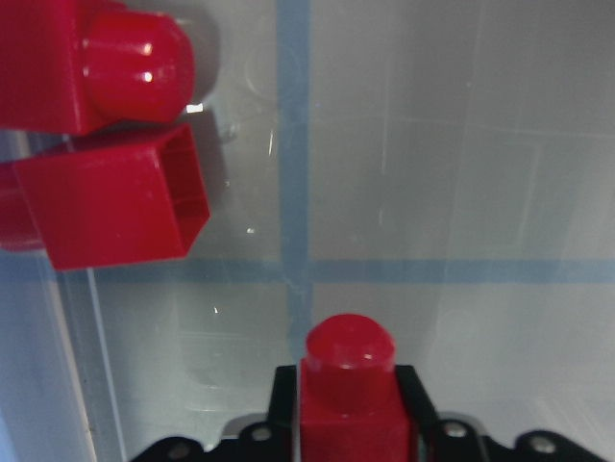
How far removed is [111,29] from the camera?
102mm

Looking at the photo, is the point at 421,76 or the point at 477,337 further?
the point at 477,337

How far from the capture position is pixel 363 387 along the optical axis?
125mm

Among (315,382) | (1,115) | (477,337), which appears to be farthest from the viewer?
(477,337)

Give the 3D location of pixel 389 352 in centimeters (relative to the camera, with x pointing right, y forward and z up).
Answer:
(2.3, 12.7, -3.4)

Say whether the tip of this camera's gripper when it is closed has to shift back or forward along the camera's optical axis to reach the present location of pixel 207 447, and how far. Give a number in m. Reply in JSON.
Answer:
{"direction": "forward", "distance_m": 0.037}

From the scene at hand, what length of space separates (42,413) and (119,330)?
0.04 metres

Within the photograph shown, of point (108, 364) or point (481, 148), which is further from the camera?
point (108, 364)

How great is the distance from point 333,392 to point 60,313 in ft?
0.36

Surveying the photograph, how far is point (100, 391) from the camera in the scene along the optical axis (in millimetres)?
184

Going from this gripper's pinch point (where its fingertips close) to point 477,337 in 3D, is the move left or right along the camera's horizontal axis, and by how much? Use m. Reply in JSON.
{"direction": "right", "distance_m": 0.054}

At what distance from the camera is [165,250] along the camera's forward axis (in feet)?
0.38

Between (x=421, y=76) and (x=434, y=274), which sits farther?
(x=434, y=274)

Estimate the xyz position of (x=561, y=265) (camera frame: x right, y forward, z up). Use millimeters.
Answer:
(94, 166, -12)

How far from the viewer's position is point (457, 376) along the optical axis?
18.5 centimetres

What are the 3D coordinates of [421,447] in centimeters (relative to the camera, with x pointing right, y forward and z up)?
(2.9, 11.7, -5.6)

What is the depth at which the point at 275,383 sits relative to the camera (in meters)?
0.14

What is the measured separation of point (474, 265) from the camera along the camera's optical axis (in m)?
0.17

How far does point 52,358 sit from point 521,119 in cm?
18.8

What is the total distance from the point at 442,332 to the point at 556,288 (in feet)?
0.15

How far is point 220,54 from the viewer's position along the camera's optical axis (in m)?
0.13

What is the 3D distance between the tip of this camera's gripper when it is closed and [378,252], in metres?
0.05

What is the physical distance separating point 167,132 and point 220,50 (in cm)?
3.2

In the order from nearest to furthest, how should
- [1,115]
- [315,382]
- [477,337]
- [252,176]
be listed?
1. [1,115]
2. [315,382]
3. [252,176]
4. [477,337]

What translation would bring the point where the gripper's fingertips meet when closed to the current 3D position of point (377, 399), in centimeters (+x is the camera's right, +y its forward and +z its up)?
(0.7, -3.3, 1.0)

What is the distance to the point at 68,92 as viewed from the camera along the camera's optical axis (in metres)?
0.10

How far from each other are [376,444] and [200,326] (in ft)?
0.27
